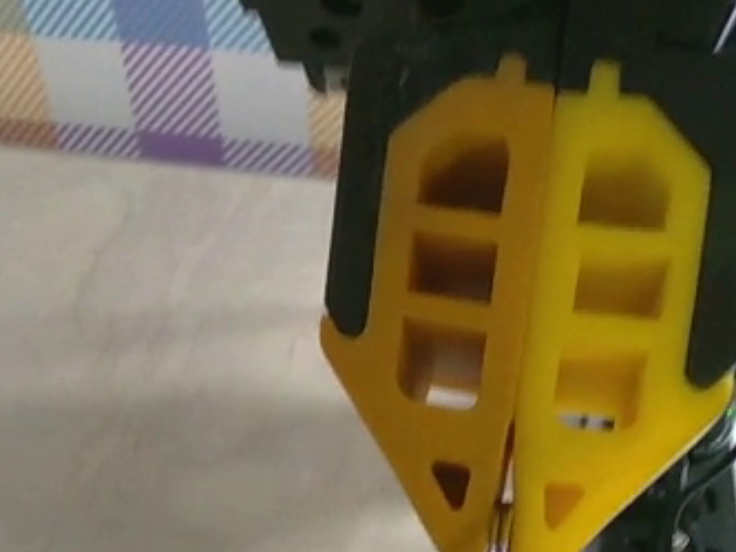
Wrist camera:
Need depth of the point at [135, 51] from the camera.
31.8 in.

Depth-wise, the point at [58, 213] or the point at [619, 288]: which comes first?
The point at [619, 288].

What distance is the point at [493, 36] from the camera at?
4.2 in.

